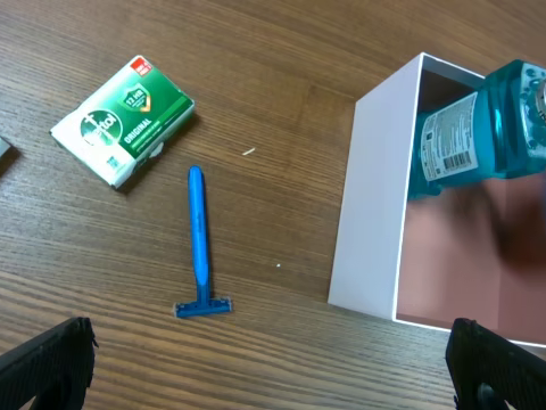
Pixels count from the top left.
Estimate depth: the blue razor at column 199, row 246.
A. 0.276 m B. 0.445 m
A.
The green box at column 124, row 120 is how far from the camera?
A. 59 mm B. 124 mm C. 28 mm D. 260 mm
D.
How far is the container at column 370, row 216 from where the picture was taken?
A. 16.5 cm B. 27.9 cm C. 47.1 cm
B.
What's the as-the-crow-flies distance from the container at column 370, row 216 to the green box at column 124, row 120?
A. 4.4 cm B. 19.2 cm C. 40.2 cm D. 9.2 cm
B.
